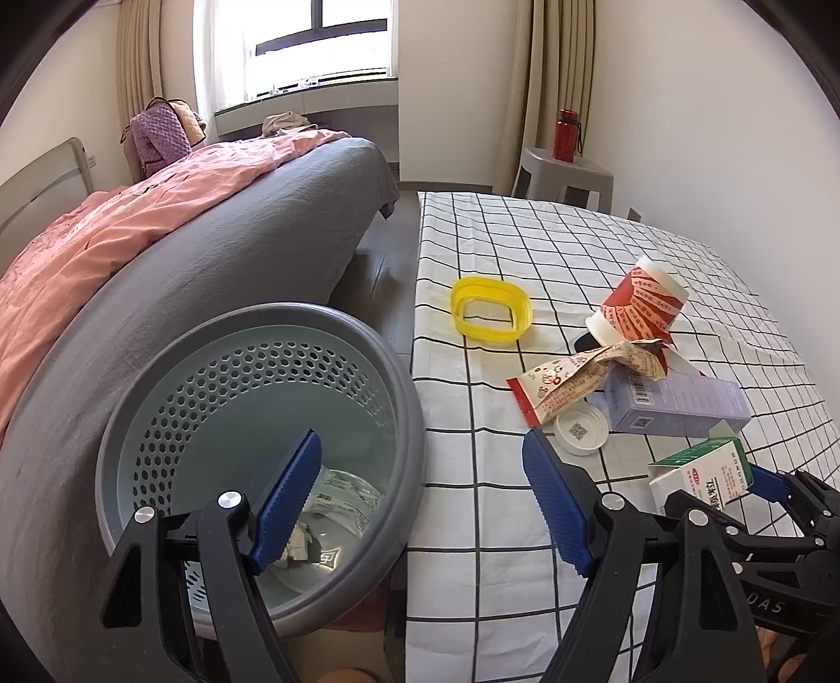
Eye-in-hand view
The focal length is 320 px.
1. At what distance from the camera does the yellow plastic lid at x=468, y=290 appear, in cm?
Roughly 29 cm from the viewpoint.
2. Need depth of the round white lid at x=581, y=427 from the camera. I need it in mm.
I'd say 206 mm.
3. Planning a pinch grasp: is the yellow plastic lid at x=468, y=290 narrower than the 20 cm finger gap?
yes
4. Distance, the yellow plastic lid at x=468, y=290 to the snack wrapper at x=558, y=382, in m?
Roughly 0.13 m.
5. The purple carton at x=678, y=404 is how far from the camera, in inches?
I'd say 7 in.
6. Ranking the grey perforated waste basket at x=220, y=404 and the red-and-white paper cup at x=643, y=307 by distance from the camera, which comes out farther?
I'd go with the grey perforated waste basket.
